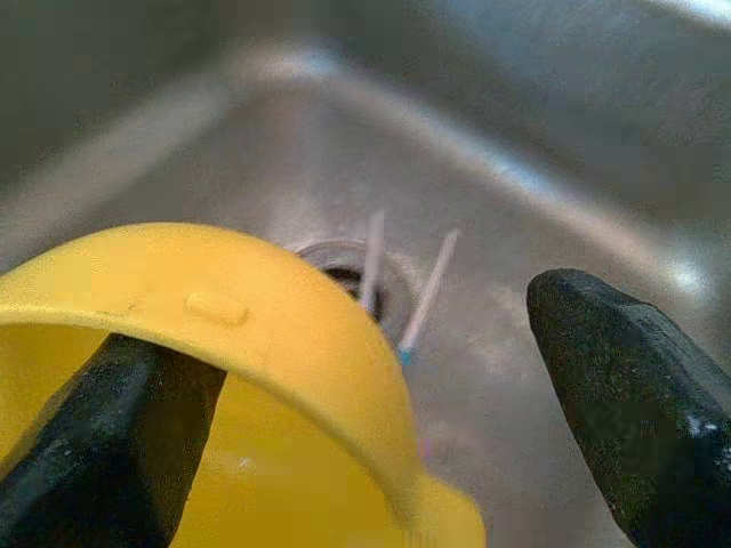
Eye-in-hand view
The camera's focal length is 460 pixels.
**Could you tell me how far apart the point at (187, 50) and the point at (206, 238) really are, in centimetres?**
Estimated: 26.5 cm.

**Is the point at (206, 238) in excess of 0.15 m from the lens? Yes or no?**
no

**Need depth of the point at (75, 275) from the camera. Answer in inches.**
It's 2.8 in away.

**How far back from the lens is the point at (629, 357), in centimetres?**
6.6 cm.

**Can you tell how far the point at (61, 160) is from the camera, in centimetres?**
Estimated at 27.1 cm.

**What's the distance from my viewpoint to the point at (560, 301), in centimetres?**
Roughly 8.6 cm.

